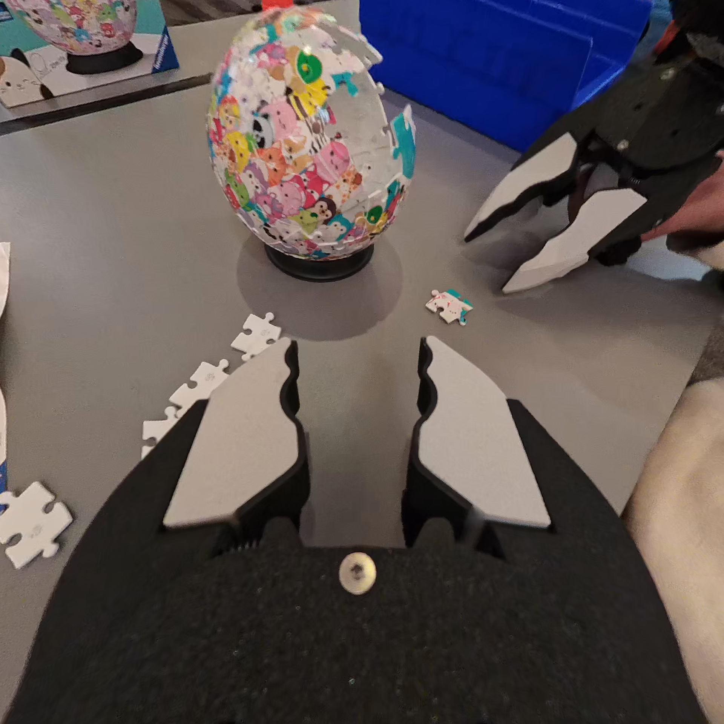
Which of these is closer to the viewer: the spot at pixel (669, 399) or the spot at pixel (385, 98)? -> the spot at pixel (669, 399)
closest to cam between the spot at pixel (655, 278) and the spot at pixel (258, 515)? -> the spot at pixel (258, 515)
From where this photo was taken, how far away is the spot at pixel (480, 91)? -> 34.5 cm
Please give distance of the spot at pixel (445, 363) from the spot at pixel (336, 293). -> 14.9 cm
